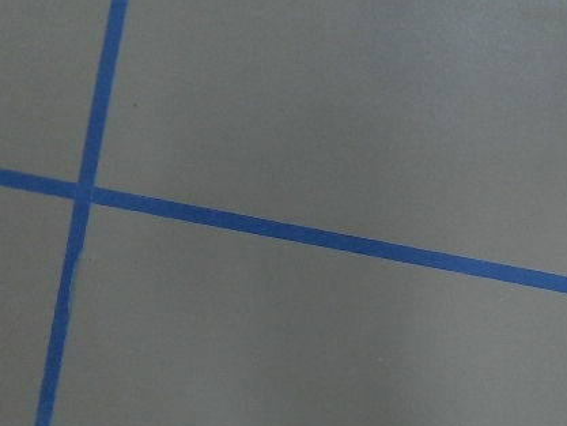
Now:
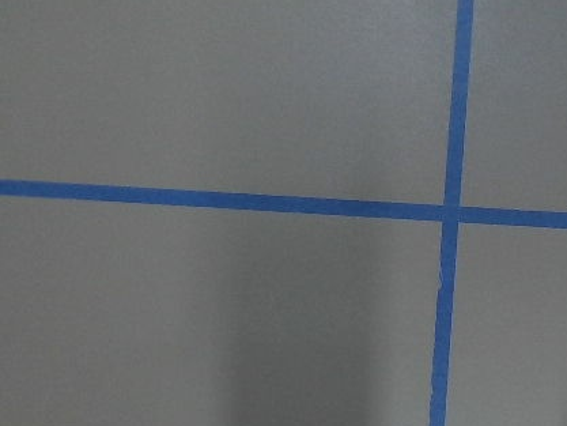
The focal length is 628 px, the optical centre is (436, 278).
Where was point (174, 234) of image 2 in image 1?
[454, 302]
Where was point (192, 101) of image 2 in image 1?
[488, 165]
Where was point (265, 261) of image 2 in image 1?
[544, 342]
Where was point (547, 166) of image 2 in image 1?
out of view
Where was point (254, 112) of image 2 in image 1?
[552, 186]
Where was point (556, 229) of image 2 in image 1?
out of view
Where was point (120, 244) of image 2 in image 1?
[397, 305]
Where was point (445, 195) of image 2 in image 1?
out of view
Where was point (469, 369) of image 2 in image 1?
out of view
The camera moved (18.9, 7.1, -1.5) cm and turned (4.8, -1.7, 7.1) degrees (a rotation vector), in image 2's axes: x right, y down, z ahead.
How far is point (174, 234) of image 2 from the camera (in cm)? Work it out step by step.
Same point in image 1: (454, 302)
Lens distortion: small
With the camera's turn undone = (454, 302) rotated by (-4.8, 1.7, -7.1) degrees = (479, 351)
Shift in x = 479 − 174 = 305 px
Pixels from centre = 479 − 436 = 43 px
Depth = (focal length × move right − pixels from centre × move ahead) ÷ shift = (628 × 18.9 − 43 × (-1.5)) ÷ 305 = (11869.2 − (-64.5)) ÷ 305 = 11933.7 ÷ 305 = 39.1 cm
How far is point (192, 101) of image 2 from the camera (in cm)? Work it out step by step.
Same point in image 1: (488, 165)
Lens distortion: small
With the camera's turn undone = (488, 165) rotated by (-4.8, 1.7, -7.1) degrees = (495, 212)
Shift in x = 495 − 192 = 303 px
Pixels from centre = 495 − 436 = 59 px
Depth = (focal length × move right − pixels from centre × move ahead) ÷ shift = (628 × 18.9 − 59 × (-1.5)) ÷ 303 = (11869.2 − (-88.5)) ÷ 303 = 11957.7 ÷ 303 = 39.5 cm
